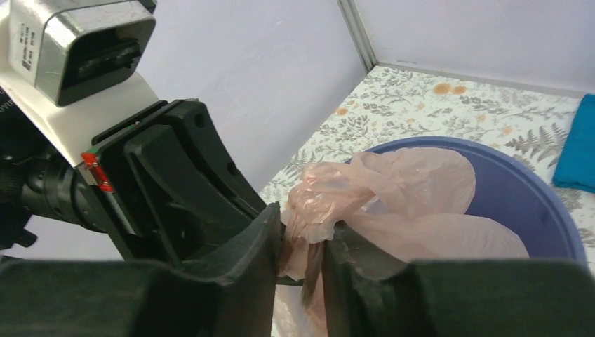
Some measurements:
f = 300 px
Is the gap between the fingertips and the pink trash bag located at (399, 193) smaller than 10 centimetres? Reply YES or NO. YES
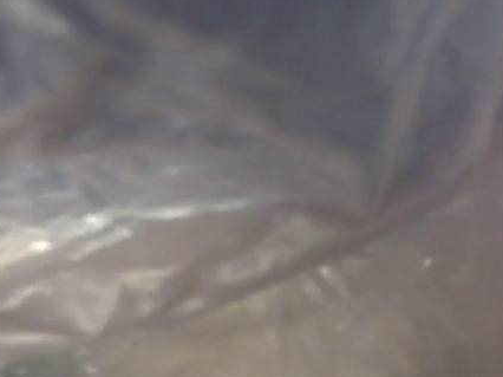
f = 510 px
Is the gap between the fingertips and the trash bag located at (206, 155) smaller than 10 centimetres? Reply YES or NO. YES
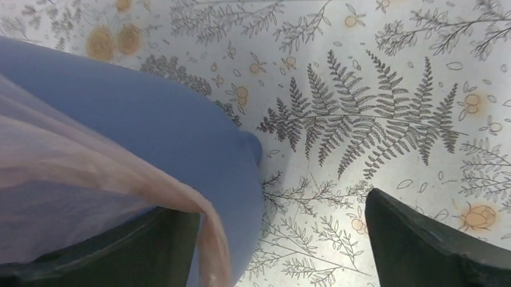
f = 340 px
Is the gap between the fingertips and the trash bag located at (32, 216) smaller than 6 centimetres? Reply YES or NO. NO
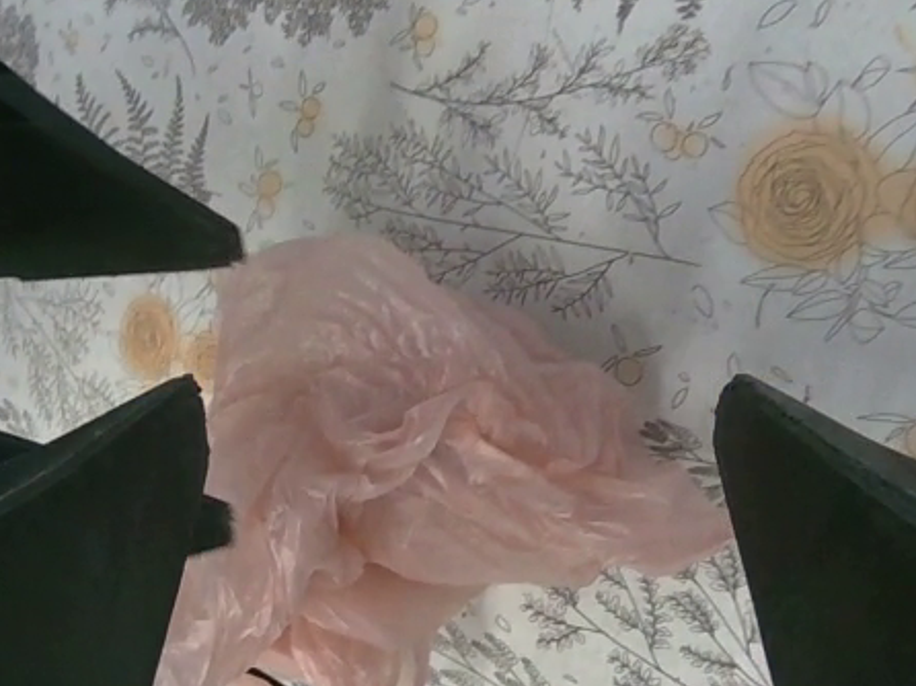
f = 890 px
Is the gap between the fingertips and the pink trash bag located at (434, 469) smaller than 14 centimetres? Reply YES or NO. YES
